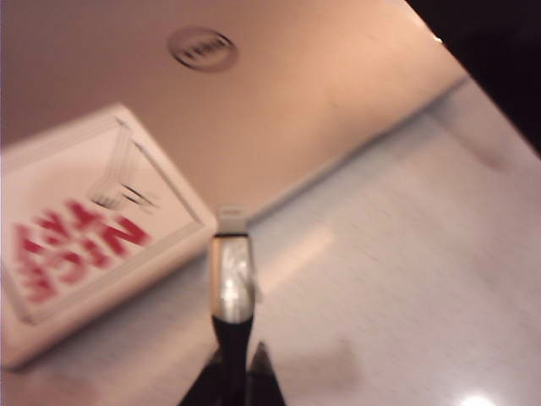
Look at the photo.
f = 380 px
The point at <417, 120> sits 10.7 in from the camera.
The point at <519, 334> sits 7.8 in from the camera.
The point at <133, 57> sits 8.9 in from the camera.
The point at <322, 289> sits 7.6 in from the camera.
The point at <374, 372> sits 6.9 in from the camera.
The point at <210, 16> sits 10.3 in from the camera.
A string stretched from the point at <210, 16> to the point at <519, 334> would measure 10.4 in.
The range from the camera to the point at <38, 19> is 9.0 in.
